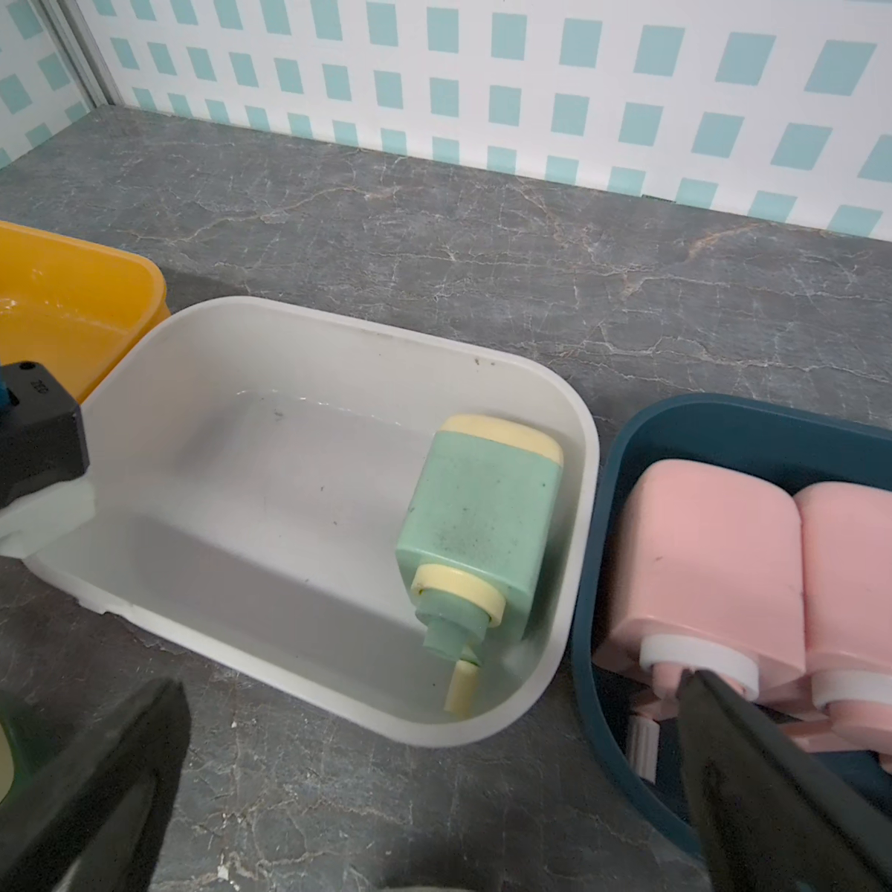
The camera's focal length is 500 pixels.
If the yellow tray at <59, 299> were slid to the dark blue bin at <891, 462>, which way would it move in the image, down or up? down
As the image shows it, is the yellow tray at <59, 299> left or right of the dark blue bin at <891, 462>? left
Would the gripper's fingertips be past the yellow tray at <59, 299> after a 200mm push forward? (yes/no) no
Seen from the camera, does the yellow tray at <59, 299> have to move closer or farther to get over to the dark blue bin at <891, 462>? closer
